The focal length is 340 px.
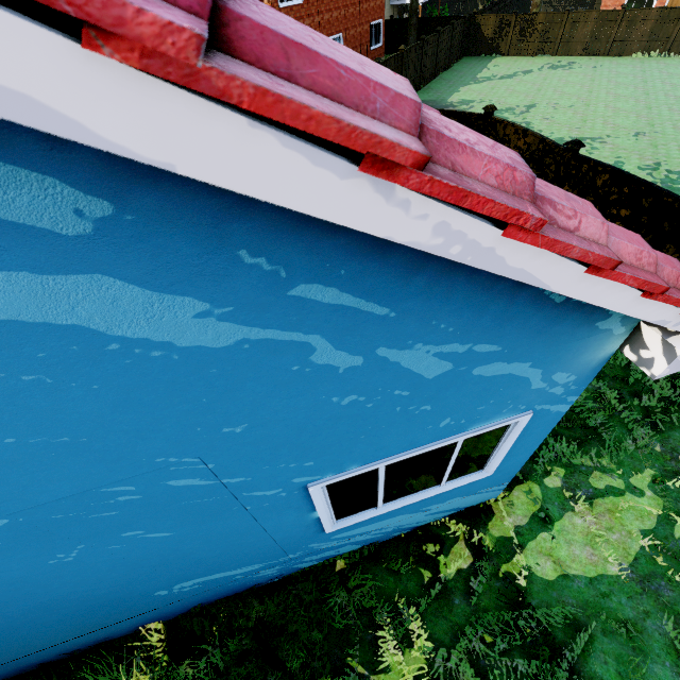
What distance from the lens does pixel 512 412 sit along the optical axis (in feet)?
9.36

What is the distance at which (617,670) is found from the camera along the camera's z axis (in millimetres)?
3865

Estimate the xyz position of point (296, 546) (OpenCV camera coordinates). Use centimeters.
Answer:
(-48, 231, 380)

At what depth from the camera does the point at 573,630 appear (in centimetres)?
412

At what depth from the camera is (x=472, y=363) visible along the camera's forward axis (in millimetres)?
2086

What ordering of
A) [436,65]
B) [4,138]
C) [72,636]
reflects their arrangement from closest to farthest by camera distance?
[4,138]
[72,636]
[436,65]

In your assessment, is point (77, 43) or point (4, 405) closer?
point (77, 43)

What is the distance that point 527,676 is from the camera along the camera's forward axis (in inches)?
150

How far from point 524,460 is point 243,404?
12.2 feet

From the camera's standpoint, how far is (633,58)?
22641 millimetres

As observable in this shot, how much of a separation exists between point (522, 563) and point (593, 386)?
3.56m

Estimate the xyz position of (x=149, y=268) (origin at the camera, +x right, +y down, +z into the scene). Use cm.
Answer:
(-60, -23, 108)

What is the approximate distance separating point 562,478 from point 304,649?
4347 mm

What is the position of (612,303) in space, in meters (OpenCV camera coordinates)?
(1.18, -0.16, 1.48)

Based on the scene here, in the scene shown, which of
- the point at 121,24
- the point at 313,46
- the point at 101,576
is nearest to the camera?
the point at 121,24

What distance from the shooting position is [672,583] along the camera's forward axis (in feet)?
14.2

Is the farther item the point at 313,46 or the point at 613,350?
the point at 613,350

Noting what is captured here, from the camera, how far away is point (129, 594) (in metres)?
3.27

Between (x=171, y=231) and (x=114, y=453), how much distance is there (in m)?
1.27

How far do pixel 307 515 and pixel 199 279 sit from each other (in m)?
2.74

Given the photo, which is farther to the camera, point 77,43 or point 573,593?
point 573,593

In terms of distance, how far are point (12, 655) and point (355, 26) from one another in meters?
29.4

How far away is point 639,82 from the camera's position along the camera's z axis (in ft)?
62.4
